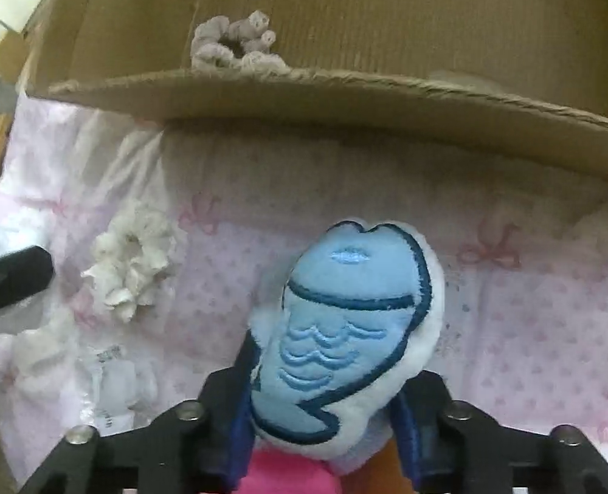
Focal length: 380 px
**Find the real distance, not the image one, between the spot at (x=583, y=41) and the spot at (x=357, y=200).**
14.0 cm.

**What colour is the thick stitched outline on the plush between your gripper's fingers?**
The stitched outline is dark navy blue.

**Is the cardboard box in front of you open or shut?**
The cardboard box is open.

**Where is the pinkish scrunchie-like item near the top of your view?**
It is in the cardboard box.

